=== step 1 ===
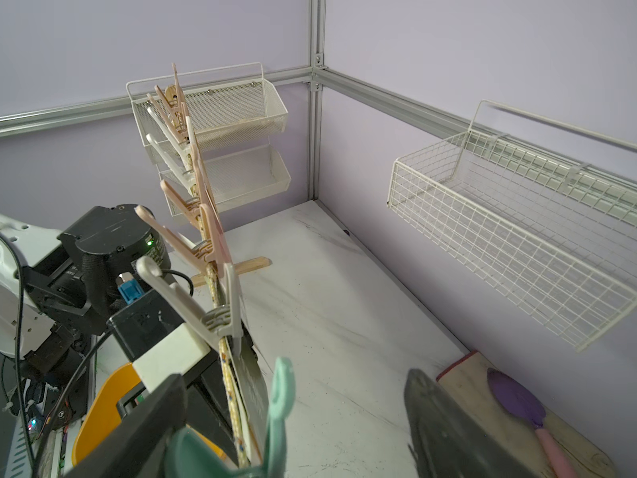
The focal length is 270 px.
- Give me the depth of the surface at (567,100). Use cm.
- 36.0 cm or so.
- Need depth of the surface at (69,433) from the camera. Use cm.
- 45.4 cm or so.
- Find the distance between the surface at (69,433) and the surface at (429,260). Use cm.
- Best guess: 79.2 cm.
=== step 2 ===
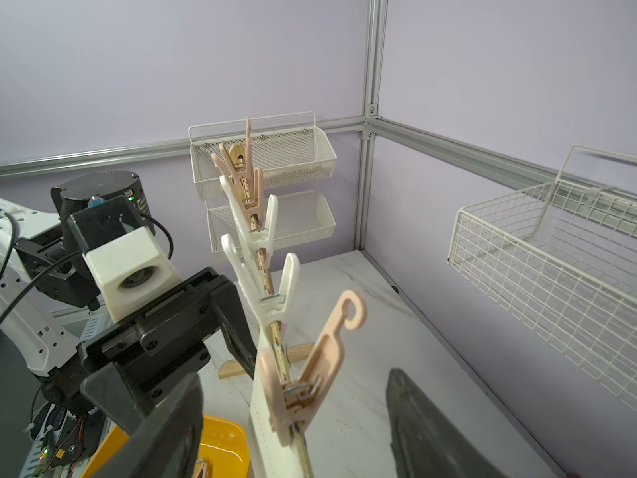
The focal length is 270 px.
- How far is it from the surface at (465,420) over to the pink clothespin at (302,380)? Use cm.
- My estimate is 54.3 cm.
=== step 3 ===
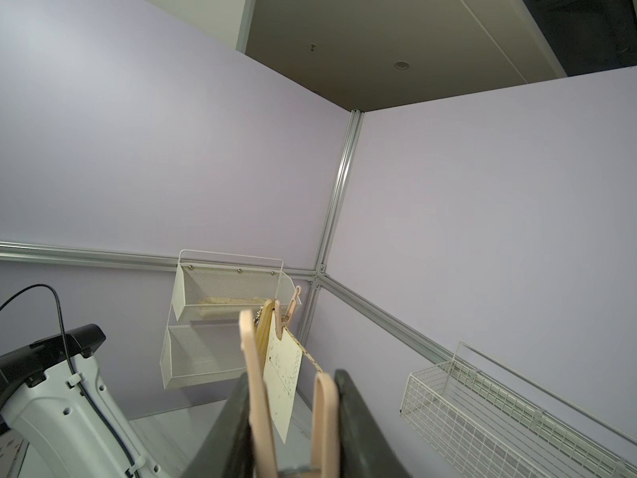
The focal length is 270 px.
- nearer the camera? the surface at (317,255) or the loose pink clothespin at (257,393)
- The loose pink clothespin at (257,393), it seems.
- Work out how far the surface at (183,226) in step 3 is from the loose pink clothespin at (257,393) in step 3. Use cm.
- About 69.5 cm.
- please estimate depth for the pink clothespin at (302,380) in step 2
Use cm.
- Roughly 11.9 cm from the viewpoint.
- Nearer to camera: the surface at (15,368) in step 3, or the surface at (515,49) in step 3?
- It looks like the surface at (15,368) in step 3 is nearer.
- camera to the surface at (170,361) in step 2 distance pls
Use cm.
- I'd estimate 20.2 cm.
